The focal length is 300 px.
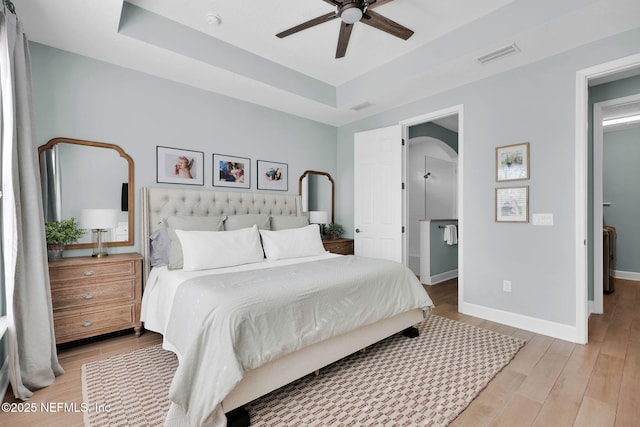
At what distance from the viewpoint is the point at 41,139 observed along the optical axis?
2725 millimetres

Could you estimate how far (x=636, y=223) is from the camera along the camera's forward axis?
4.96 m

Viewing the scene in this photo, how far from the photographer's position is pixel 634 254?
4.99 metres

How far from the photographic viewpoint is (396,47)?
333 centimetres

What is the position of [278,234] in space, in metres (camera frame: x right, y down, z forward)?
(-0.46, 0.23, 3.38)

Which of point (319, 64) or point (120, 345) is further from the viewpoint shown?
point (319, 64)

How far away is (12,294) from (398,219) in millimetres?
3703

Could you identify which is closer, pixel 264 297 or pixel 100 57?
pixel 264 297

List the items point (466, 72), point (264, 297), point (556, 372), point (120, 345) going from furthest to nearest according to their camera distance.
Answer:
1. point (466, 72)
2. point (120, 345)
3. point (556, 372)
4. point (264, 297)

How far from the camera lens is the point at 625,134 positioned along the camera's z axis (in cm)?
507

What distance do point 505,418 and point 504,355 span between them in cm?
87

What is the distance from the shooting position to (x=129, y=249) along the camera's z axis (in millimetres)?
3150

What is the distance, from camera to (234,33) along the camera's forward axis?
3.05 meters

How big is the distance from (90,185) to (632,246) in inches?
302

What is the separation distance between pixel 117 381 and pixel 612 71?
181 inches

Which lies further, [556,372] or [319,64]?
[319,64]

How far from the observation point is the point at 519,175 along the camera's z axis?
3.11m

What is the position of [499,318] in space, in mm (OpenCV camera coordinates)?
(1914, 1119, 3250)

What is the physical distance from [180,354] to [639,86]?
16.3 feet

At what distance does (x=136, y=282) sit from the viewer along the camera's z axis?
2.81m

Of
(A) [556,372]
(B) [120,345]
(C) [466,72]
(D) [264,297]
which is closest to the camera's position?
(D) [264,297]

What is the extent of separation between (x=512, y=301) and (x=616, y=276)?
142 inches

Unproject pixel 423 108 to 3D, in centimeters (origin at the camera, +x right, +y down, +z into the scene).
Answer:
(133, -135, 392)
